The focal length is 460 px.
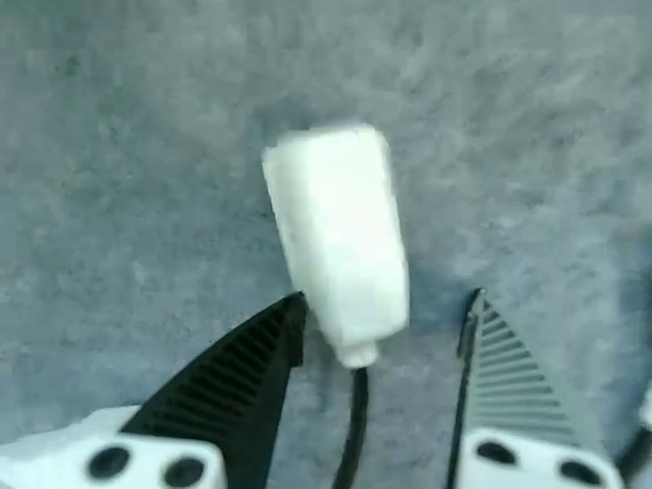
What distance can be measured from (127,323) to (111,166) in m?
0.04

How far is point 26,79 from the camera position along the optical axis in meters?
0.12

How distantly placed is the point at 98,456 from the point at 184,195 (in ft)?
0.23

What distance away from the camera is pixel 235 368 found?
10.0 centimetres

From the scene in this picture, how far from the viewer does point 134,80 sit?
11.9 cm

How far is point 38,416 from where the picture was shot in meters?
0.14

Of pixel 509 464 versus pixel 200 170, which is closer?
pixel 509 464

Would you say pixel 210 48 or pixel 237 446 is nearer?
pixel 237 446

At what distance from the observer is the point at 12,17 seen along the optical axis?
0.383 ft

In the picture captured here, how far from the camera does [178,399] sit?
90mm

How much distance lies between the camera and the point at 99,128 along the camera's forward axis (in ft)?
0.40

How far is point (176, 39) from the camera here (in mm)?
116

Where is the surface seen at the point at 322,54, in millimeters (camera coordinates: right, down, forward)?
(-1, -49, 116)

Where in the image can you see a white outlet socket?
(337, 229)

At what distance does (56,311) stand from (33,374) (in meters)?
0.02

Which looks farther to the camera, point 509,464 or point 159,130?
point 159,130

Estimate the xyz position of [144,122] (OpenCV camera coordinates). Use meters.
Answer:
(-0.048, -0.033, 0.121)
